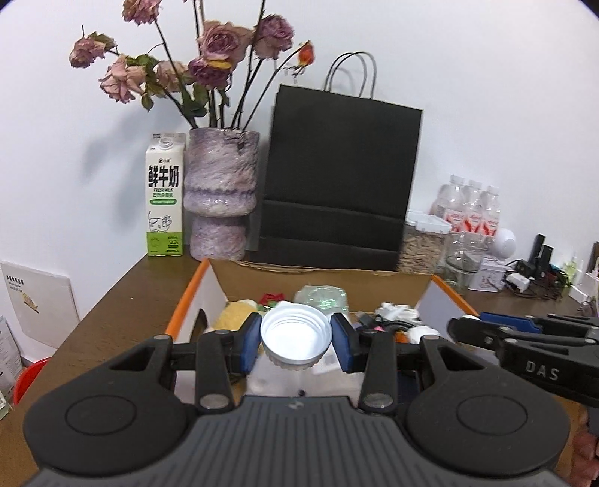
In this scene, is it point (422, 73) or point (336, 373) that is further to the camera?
point (422, 73)

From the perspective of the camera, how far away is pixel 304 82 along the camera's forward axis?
0.489 metres

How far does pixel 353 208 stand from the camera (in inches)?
18.72

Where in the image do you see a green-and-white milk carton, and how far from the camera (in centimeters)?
[164,195], 46.5 centimeters

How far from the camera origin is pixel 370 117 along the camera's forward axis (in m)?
0.422

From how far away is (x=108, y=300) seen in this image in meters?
0.341

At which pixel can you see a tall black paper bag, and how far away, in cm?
(338, 180), 45.9 cm

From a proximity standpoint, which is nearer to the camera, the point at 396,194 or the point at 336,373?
the point at 336,373

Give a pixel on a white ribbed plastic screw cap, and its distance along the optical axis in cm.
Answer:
[295,339], 13.7 cm

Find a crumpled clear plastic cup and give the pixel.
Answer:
(321, 295)

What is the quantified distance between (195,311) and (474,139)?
2.224 feet

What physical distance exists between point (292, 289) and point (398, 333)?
6.04 inches

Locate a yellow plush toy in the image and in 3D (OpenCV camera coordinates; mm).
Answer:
[235,312], at (-63, 63, 276)

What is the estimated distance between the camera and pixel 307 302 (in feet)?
1.054

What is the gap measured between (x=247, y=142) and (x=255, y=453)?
18.02 inches

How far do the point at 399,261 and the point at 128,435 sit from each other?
536mm

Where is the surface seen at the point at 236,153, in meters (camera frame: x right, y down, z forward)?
(-0.099, -0.158, 0.430)

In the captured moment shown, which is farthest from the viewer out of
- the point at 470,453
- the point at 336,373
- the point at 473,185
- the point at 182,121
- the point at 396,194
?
the point at 473,185

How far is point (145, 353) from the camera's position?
0.084 meters

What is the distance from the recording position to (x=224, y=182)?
0.435 metres

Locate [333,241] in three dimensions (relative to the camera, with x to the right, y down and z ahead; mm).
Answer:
(63, -17, 494)

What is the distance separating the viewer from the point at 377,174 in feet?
1.486
